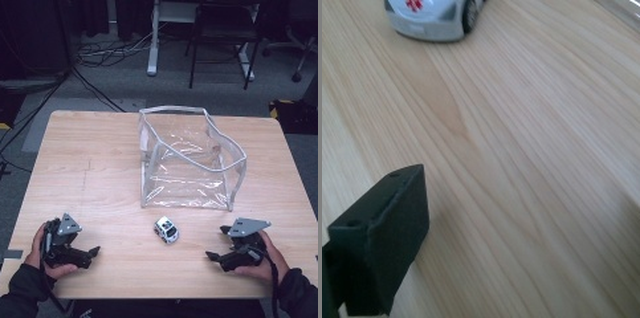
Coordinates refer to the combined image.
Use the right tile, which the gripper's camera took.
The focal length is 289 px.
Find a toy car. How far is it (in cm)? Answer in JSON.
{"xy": [431, 16], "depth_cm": 13.5}
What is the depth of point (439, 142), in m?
0.119
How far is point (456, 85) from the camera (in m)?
0.133
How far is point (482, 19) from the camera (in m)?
0.155
